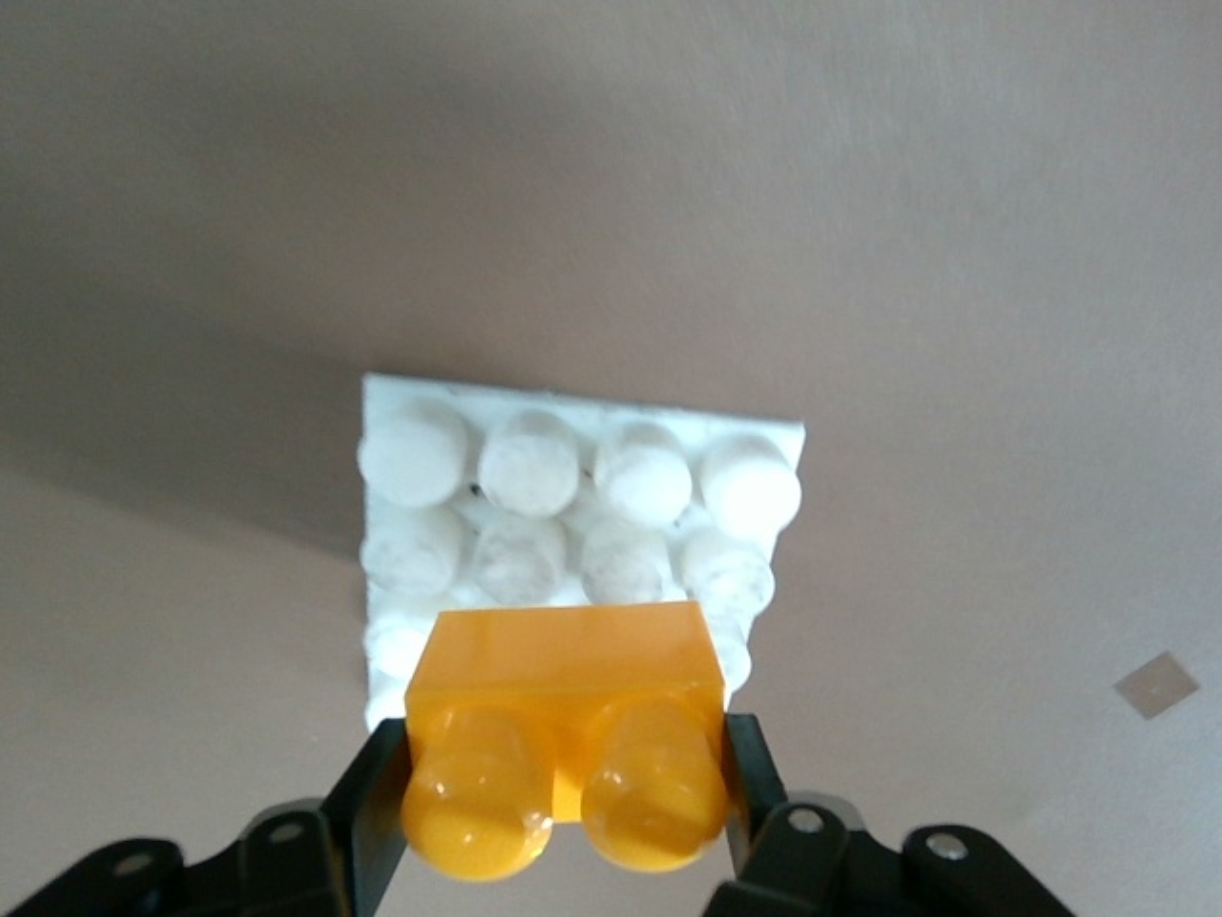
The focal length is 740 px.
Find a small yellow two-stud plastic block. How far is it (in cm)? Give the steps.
Location: (548, 715)
Endpoints: (410, 748), (721, 735)
Size in the image = √((721 - 410)² + (748 - 735)²) = 311 px
True size ≈ 6.3 cm
Depth = focal length · true size / size in the image = 740 · 6.3 / 311 = 15.0 cm
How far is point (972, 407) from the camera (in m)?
0.231
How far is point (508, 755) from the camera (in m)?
0.137
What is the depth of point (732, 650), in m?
0.241
